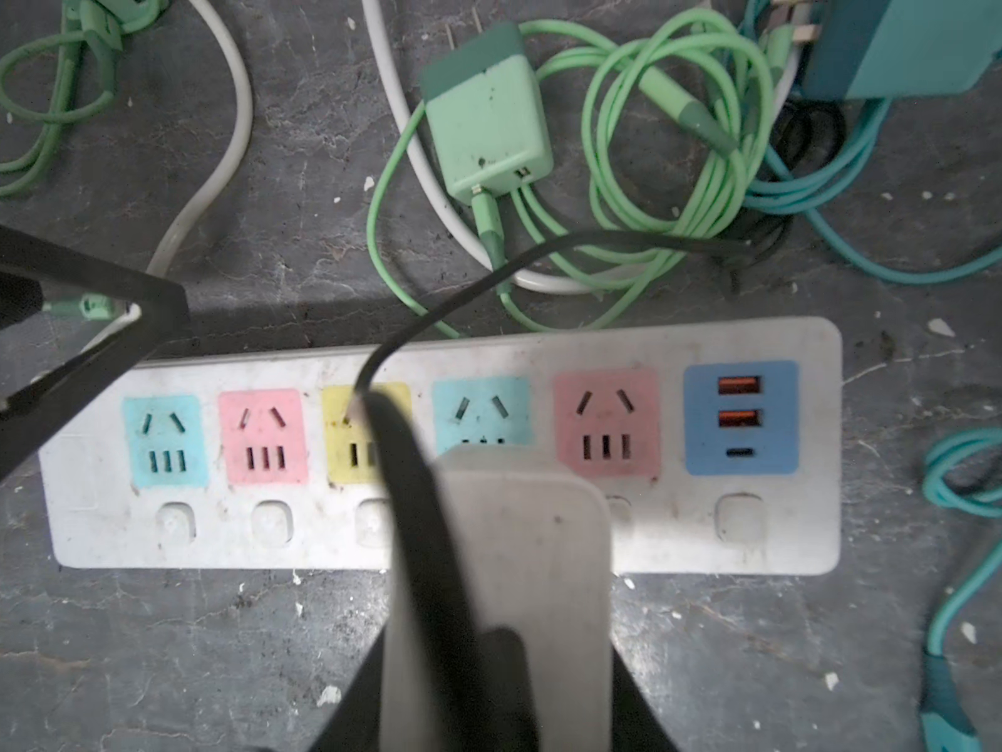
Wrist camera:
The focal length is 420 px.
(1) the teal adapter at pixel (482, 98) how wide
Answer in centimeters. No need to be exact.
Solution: Just about 4cm.
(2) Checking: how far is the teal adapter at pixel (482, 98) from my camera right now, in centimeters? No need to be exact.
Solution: Estimated at 15cm.
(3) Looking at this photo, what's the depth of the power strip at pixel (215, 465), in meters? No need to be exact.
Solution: Approximately 0.16m.
